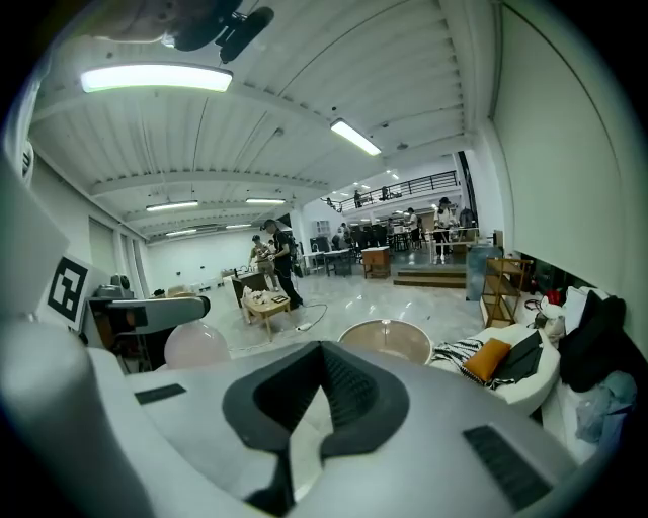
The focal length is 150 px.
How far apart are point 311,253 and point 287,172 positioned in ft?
9.357

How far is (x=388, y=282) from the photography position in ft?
10.678

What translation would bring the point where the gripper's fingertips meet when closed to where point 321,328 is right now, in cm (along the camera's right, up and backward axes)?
(-2.7, -82.5, -186.1)

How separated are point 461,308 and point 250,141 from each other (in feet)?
12.565

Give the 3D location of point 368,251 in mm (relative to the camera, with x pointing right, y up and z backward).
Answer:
(1081, 290, -3662)

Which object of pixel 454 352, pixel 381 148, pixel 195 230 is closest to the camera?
pixel 454 352

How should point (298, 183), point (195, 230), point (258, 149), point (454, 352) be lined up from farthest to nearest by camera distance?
point (195, 230) > point (298, 183) > point (258, 149) > point (454, 352)

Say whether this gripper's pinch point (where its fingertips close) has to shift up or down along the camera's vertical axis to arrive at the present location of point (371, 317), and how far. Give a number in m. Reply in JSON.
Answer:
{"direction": "down", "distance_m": 0.703}

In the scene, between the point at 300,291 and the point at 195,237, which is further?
the point at 195,237

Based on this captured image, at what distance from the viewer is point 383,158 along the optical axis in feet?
9.928

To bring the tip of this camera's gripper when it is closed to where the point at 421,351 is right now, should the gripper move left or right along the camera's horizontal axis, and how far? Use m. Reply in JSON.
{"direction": "right", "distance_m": 0.625}

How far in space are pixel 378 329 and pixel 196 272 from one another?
5.983 m

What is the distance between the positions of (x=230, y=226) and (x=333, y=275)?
4007mm

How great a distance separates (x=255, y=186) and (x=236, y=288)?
2541 mm

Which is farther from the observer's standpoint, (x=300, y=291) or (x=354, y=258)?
(x=354, y=258)

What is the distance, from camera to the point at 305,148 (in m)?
2.309

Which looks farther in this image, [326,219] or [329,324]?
[326,219]

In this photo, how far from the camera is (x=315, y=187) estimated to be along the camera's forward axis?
399.5 cm

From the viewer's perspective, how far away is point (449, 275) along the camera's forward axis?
254.1 cm

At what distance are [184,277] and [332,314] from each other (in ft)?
17.797

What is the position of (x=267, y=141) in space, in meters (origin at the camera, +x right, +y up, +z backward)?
(-0.860, 1.874, -1.897)

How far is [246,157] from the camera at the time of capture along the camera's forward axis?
2152 mm

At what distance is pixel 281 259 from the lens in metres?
2.547

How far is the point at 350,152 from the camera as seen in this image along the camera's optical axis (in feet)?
8.697

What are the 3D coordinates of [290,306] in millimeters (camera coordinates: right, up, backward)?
(-638, -808, -2784)

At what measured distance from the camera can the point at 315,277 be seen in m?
4.889

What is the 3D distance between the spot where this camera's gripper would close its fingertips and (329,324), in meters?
2.093
